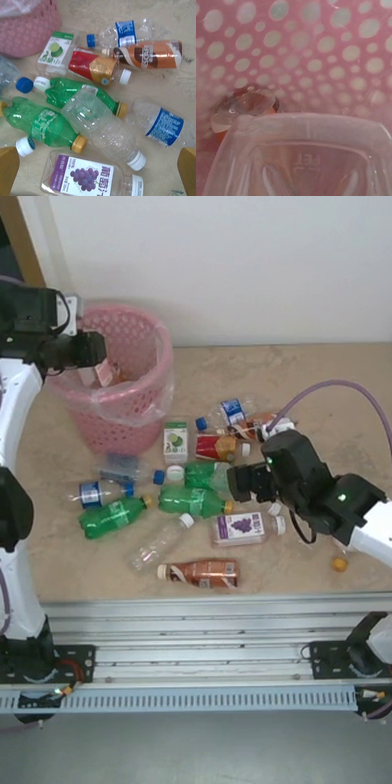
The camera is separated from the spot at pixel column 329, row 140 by 79 millimeters.
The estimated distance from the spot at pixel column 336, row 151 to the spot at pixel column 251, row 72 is 170 millimeters.
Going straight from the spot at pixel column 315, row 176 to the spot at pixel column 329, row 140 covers 10 millimeters.
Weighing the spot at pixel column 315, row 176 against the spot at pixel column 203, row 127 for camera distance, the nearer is the spot at pixel column 315, row 176.
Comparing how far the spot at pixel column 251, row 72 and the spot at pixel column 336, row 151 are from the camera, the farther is the spot at pixel column 251, row 72.
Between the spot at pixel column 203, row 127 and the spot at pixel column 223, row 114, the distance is 21 millimeters.
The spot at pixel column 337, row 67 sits 233 millimeters from the camera.
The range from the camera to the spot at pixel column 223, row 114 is 264 millimeters.
